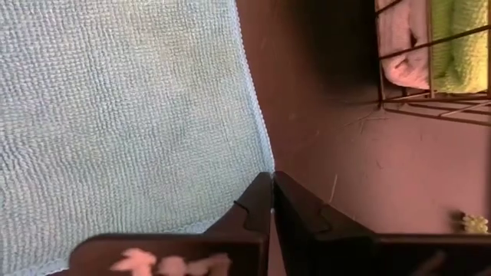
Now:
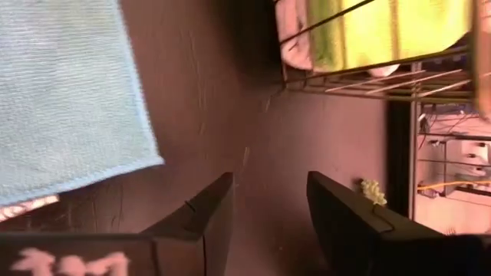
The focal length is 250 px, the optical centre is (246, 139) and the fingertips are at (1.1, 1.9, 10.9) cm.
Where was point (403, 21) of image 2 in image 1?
out of view
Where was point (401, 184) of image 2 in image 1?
out of view
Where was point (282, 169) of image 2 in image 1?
[374, 199]
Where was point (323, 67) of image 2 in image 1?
[445, 88]
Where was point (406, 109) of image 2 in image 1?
out of view
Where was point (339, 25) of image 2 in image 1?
[478, 39]
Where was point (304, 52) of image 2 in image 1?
[418, 69]
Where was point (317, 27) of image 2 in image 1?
[440, 42]
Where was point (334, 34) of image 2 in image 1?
[469, 49]
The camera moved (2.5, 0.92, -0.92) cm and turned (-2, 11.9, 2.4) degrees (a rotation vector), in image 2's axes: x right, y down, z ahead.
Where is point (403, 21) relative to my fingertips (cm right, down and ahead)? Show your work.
Same point in image 1: out of view, so can't triangulate
Estimated depth: about 16.6 cm
Right of the camera: about 10.6 cm
Down from the camera: about -7.9 cm
From the fingertips = (right, down, depth) - fingertips = (10.6, -7.9, 16.6) - (1.1, 1.9, 10.9) = (9.5, -9.8, 5.7) cm
Between the fingers? no
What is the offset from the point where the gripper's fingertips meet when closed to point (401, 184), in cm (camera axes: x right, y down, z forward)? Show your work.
Same point in image 1: out of view, so can't triangulate
Estimated depth: about 30.1 cm
Right of the camera: about 19.0 cm
Down from the camera: about 5.5 cm
From the fingertips = (right, down, depth) - fingertips = (19.0, 5.5, 30.1) - (1.1, 1.9, 10.9) = (17.9, 3.6, 19.2) cm
Between the fingers? no
